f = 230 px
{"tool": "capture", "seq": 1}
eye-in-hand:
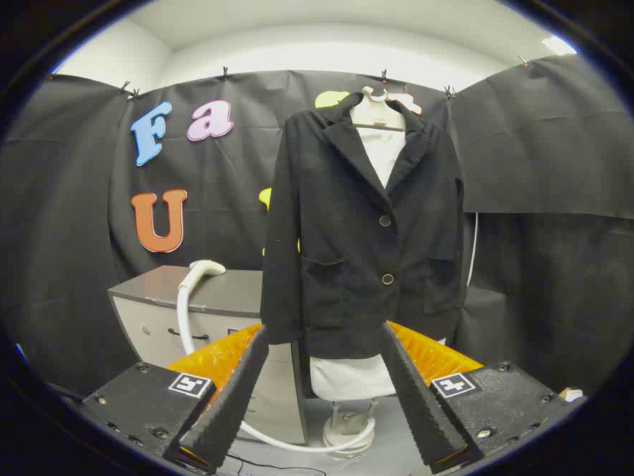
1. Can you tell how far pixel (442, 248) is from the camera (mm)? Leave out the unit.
431
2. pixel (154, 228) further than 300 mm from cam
Yes.
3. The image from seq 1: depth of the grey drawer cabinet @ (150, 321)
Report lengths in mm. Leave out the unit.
413
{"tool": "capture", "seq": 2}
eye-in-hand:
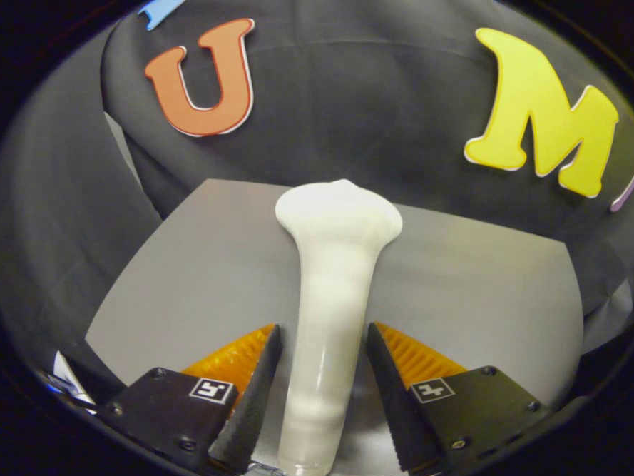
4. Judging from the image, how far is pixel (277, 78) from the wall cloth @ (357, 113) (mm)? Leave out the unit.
152
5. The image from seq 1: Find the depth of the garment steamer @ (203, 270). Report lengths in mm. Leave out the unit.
571
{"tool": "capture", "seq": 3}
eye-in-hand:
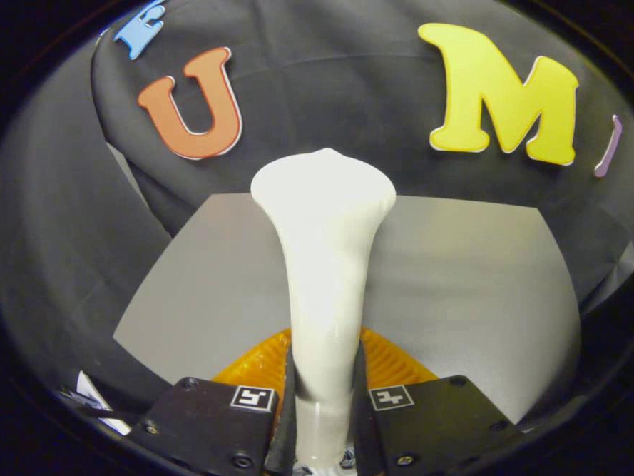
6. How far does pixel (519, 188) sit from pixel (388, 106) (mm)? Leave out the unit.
338
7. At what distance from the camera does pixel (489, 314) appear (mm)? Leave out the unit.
122
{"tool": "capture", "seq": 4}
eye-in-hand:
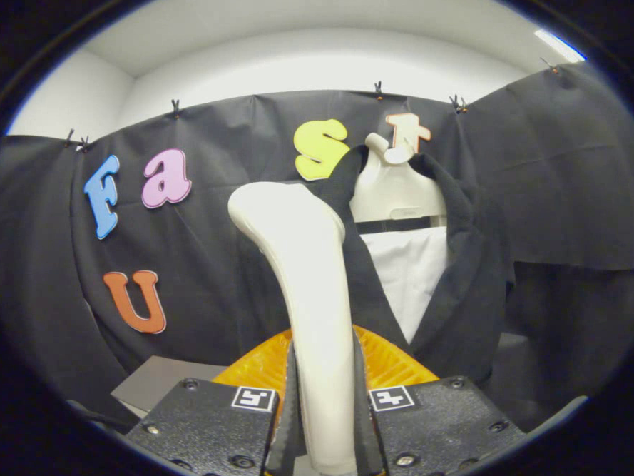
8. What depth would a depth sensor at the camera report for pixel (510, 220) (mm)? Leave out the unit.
583
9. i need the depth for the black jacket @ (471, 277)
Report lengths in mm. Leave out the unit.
241
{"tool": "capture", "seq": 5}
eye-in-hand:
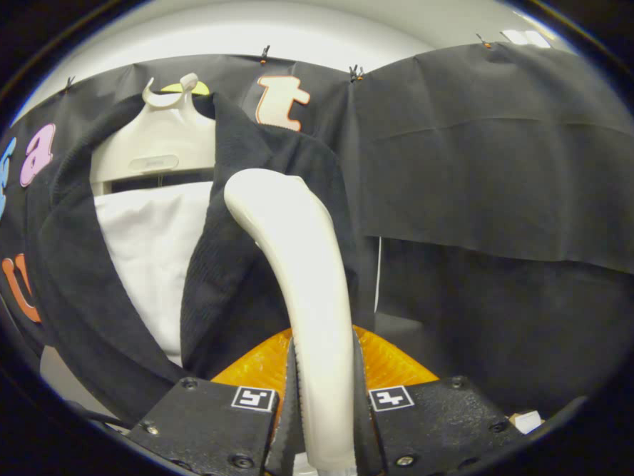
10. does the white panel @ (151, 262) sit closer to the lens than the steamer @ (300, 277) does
No.
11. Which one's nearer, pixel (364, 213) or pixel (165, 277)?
pixel (165, 277)
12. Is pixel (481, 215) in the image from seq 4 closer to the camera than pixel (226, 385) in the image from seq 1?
No.
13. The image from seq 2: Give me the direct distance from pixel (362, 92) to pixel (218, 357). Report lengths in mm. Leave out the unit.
387
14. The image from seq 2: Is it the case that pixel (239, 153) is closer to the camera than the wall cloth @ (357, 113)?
No.
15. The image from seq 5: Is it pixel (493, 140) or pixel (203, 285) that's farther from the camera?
pixel (493, 140)
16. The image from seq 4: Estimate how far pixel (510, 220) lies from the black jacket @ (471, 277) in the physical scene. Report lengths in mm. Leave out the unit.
601
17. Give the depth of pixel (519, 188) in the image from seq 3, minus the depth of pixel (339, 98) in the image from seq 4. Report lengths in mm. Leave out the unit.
-371
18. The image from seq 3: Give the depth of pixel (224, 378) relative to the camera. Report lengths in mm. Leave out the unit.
78
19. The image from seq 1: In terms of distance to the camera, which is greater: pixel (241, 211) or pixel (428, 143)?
pixel (241, 211)
